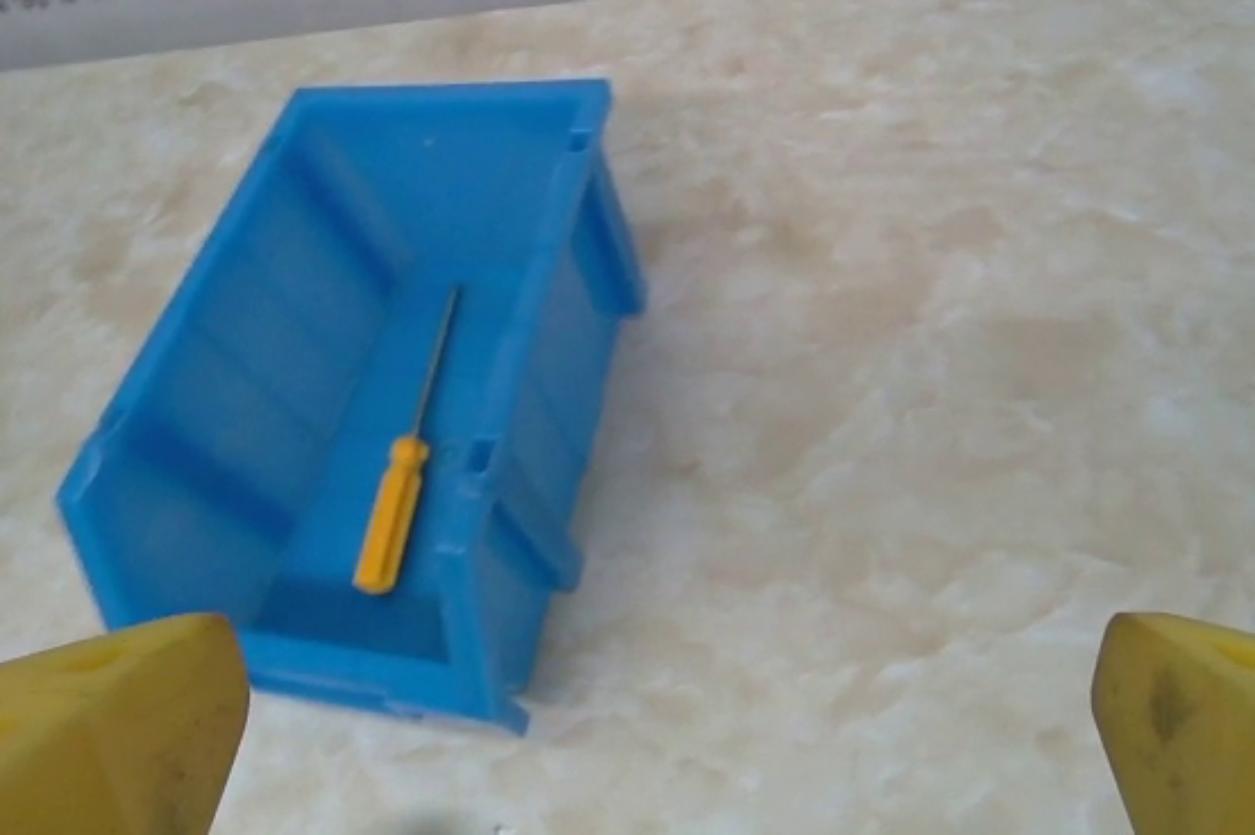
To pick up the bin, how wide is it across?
178 millimetres
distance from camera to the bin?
350 millimetres
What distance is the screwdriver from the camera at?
378 millimetres
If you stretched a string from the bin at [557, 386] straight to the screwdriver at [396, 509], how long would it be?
94 millimetres
